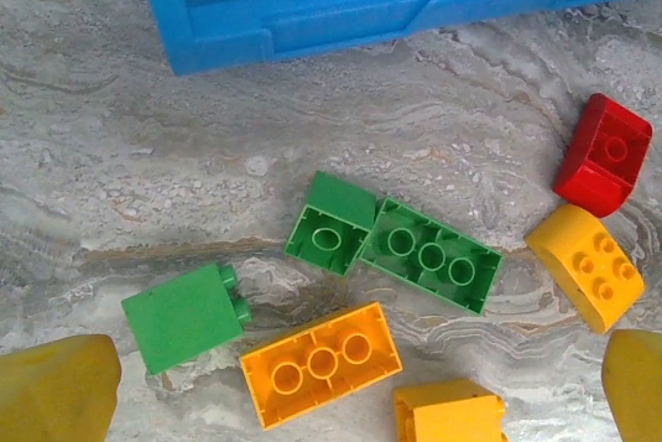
Query: If the upturned orange brick @ (322, 364) and the red brick @ (604, 156) got mixed up and traded places, where would the upturned orange brick @ (322, 364) sit relative to the red brick @ (604, 156) afterward, right or left?
Result: right
Query: If a cursor that belongs on the red brick @ (604, 156) sat on the upturned orange brick @ (322, 364) instead, which way would it be off, left or right?
Result: left
